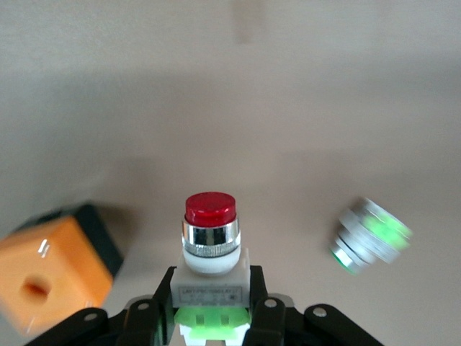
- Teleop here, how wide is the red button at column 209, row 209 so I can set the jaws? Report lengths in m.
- 0.023 m
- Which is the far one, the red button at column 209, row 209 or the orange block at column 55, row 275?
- the orange block
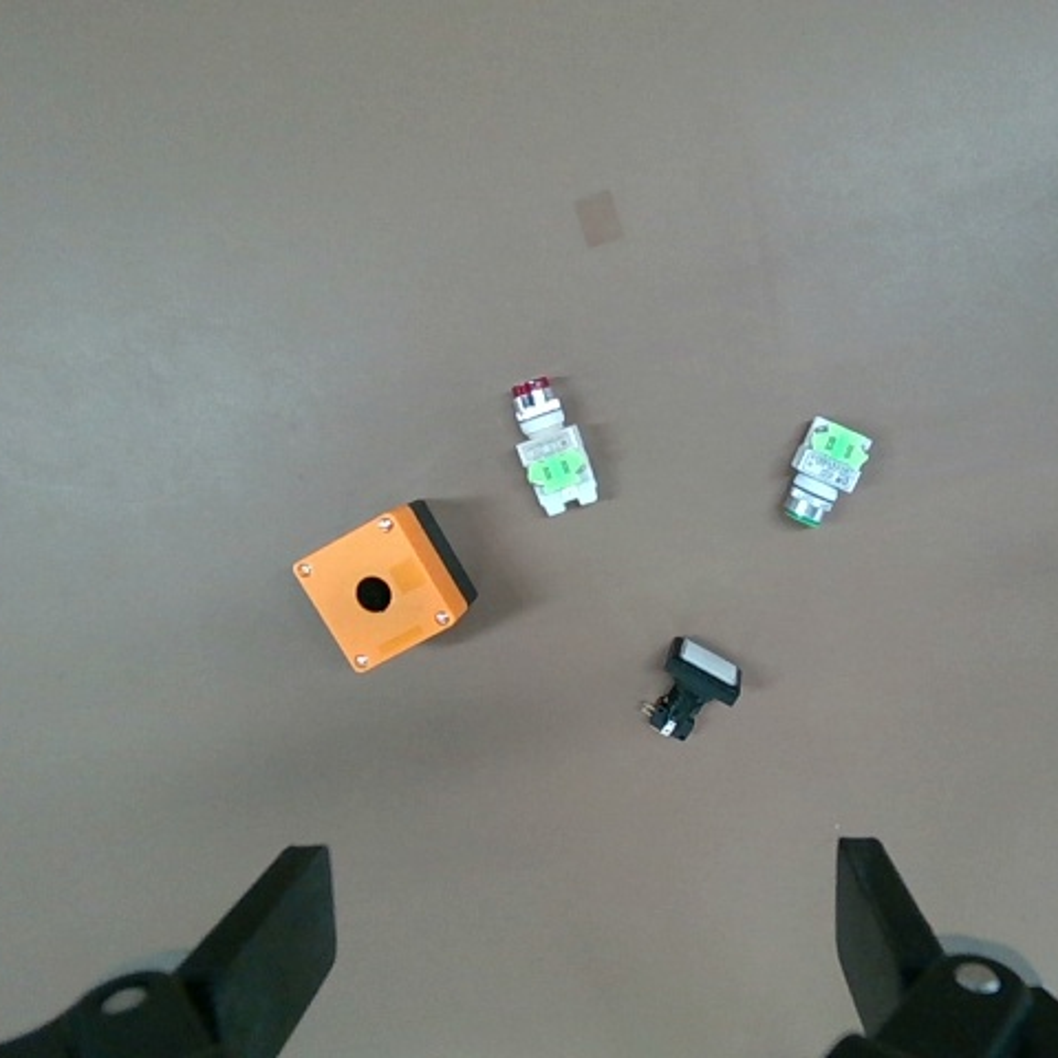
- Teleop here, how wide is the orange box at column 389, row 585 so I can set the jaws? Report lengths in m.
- 0.089 m
